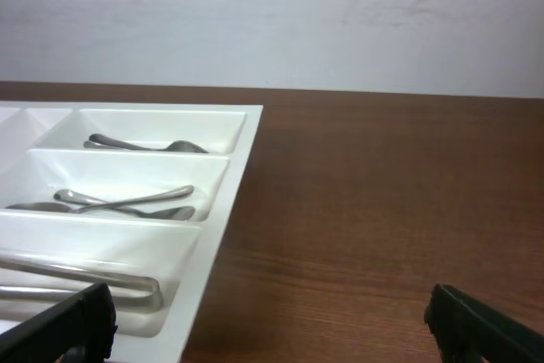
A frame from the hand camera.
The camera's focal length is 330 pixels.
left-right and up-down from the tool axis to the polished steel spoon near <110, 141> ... 0.225 m to the left, 0.068 m down
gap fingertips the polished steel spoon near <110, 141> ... 0.430 m
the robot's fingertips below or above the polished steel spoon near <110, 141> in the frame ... below
